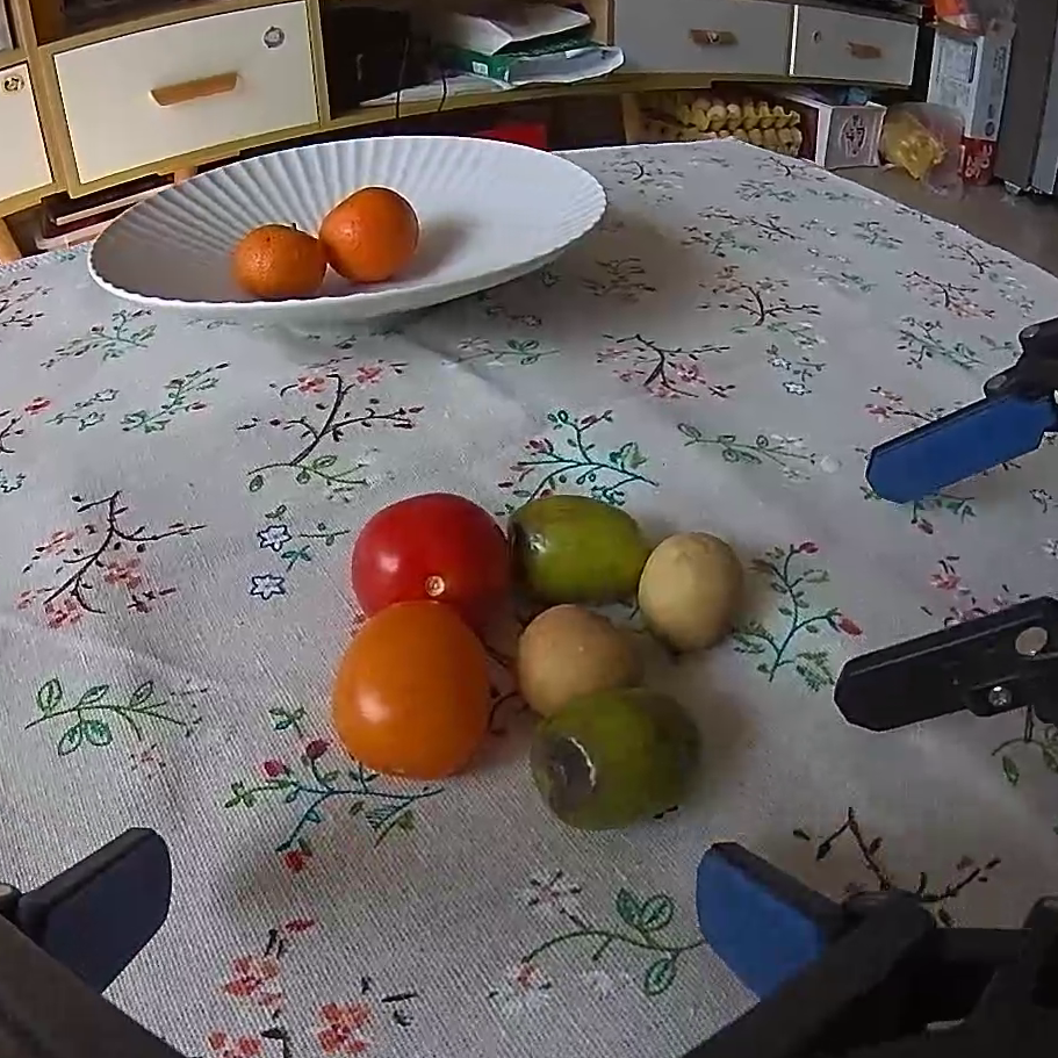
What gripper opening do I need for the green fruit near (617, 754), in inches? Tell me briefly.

It measures about 1.3 inches.

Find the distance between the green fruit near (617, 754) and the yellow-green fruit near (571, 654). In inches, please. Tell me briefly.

It comes to 1.1 inches.

